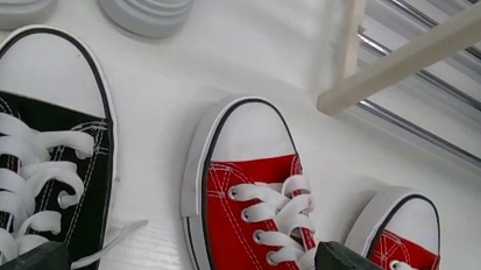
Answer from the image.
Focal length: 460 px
the black sneaker located at (39,148) side relative to gripper (left/right): left
the white rubber sole located at (191,213) distance along gripper axis: 10.5 centimetres
the red sneaker located at (396,235) lateral displacement: right by 14.9 centimetres
